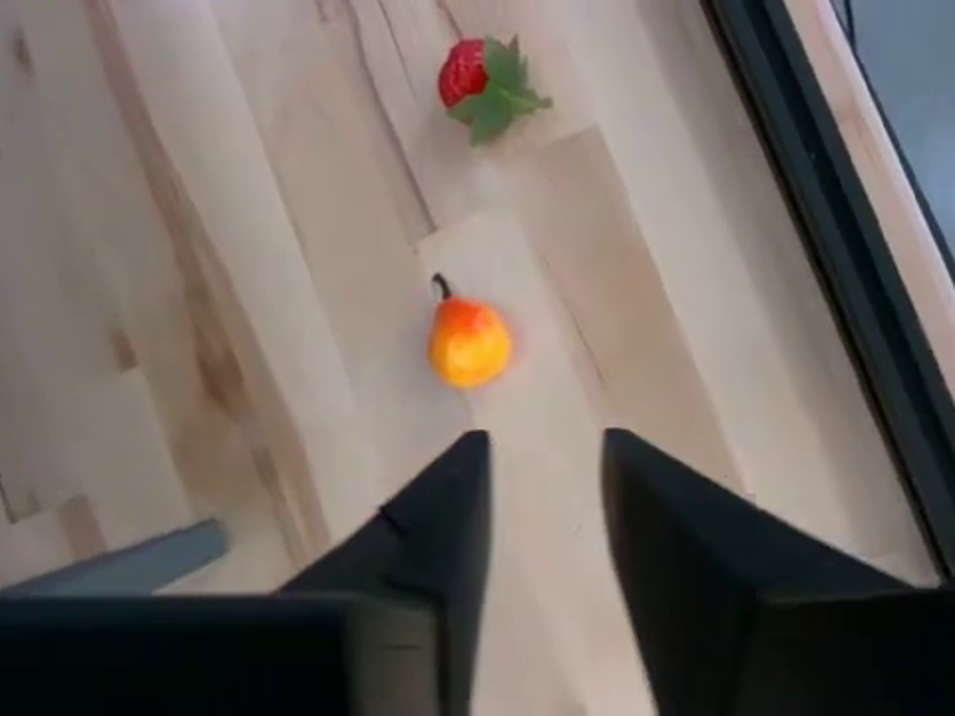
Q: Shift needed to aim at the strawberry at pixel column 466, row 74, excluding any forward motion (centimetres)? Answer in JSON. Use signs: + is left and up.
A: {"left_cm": 2.3, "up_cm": 6.9}
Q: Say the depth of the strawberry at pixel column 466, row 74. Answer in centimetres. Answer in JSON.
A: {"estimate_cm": 23.2}
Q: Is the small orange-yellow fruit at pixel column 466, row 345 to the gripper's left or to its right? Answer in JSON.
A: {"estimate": "left"}
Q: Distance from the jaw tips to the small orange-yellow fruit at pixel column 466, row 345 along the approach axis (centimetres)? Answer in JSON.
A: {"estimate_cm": 12.6}
